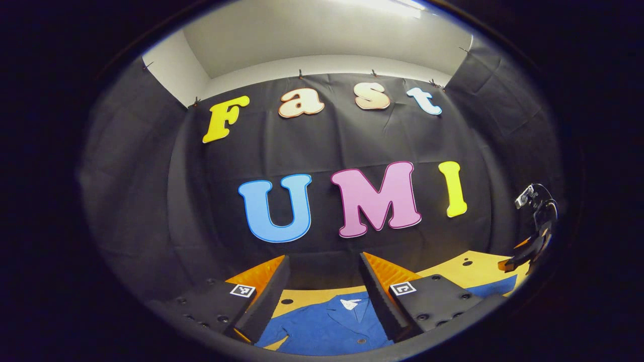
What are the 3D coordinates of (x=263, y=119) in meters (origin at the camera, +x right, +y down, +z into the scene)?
(-0.298, -0.379, 0.720)

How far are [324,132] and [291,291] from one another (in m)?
0.896

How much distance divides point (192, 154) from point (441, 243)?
57.10 inches

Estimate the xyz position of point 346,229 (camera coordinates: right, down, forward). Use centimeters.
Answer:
(10.2, 20.8, 64.5)

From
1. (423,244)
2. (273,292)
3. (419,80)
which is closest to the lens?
(273,292)

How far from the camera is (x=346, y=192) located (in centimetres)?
64.9

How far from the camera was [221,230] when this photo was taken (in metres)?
0.685

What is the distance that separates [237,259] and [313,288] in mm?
432

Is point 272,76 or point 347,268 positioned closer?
point 347,268

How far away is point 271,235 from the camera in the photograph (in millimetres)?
663

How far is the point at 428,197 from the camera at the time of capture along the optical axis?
0.618 m

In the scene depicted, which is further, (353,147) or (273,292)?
(353,147)

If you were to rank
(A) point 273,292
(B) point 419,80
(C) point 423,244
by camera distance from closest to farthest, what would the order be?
(A) point 273,292 < (C) point 423,244 < (B) point 419,80

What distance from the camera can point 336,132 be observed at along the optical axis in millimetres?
702

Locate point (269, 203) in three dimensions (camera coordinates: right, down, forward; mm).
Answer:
(-230, 93, 675)

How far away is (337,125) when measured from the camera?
70.8 centimetres

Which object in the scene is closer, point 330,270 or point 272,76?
point 330,270

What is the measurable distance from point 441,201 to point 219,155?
1.138 meters

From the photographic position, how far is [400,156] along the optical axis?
0.652 m

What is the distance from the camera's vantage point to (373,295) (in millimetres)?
78

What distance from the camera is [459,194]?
1.980ft

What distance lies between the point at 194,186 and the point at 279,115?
0.626 m

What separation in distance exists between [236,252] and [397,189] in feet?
2.800
